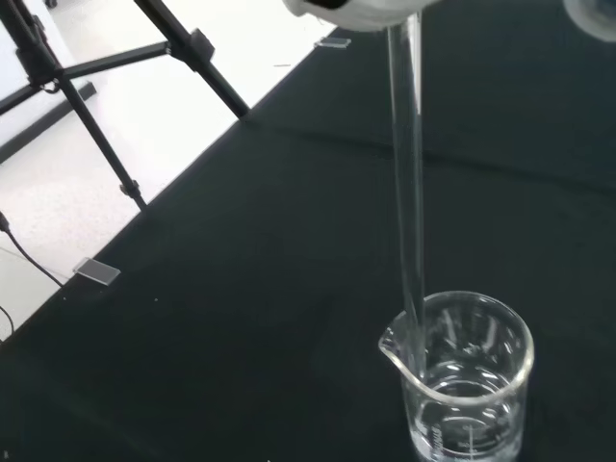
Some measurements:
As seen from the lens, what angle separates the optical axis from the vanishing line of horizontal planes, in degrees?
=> ~42°
